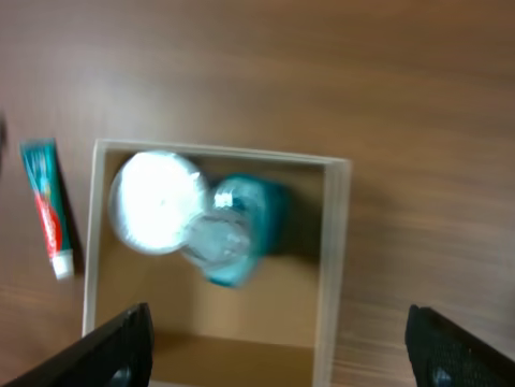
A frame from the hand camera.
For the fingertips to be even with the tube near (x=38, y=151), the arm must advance two hundred eighty-four millimetres.
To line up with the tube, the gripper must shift left.
